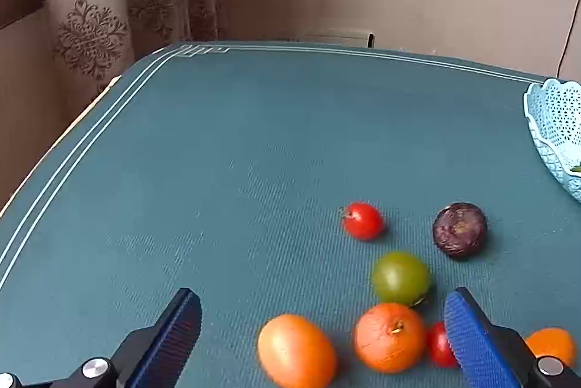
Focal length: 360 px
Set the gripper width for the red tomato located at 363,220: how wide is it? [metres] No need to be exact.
My estimate is 0.03 m.
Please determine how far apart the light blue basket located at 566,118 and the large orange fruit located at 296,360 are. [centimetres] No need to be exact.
I'd say 41 cm.
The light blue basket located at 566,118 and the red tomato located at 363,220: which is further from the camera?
The light blue basket is farther.
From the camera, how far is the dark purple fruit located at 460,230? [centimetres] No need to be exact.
24 cm, roughly.
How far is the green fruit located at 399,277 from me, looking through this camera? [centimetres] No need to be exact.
The camera is 20 cm from the green fruit located at 399,277.
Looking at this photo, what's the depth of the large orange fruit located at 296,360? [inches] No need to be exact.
It's about 6 in away.
